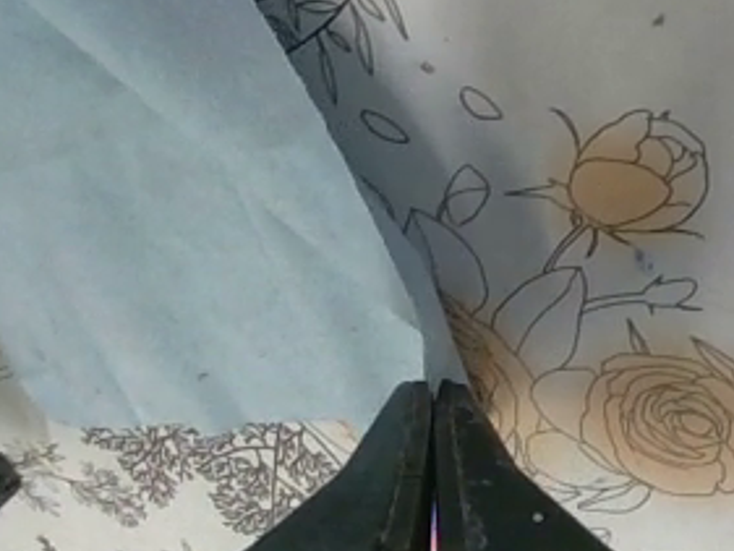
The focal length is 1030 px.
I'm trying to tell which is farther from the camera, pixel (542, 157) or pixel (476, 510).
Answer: pixel (542, 157)
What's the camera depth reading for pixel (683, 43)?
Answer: 11.5 cm
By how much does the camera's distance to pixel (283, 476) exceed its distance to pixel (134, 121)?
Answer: 3.9 cm
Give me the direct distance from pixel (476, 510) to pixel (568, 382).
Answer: 6.0 cm
